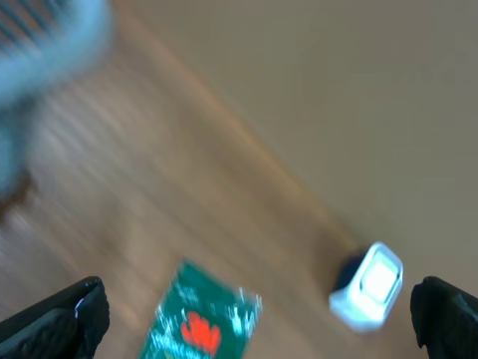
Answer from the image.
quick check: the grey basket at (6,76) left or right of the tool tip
Left for the grey basket at (6,76).
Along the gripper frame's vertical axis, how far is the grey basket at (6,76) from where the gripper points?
You'd move 1.8 in up.
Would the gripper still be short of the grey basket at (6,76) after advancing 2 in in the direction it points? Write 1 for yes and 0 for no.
1
